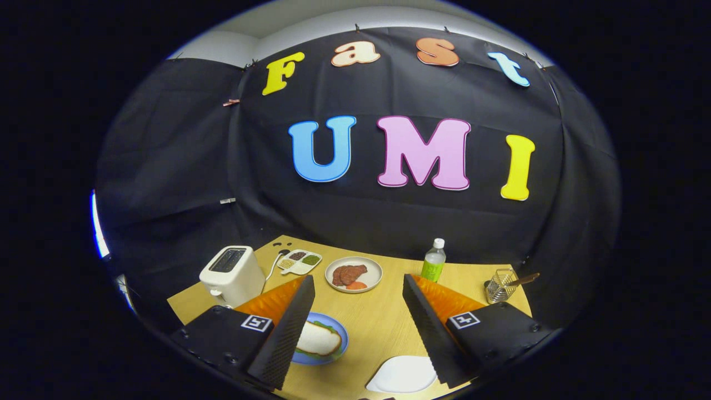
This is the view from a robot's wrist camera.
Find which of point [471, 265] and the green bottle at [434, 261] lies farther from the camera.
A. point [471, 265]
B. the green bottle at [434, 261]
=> A
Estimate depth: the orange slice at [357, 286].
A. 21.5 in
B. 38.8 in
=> A
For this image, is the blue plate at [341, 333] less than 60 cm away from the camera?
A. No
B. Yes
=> B
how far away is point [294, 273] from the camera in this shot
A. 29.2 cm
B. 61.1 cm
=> B
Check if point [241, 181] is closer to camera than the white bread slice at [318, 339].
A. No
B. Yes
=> A
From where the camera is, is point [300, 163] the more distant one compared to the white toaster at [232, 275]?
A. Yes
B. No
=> A
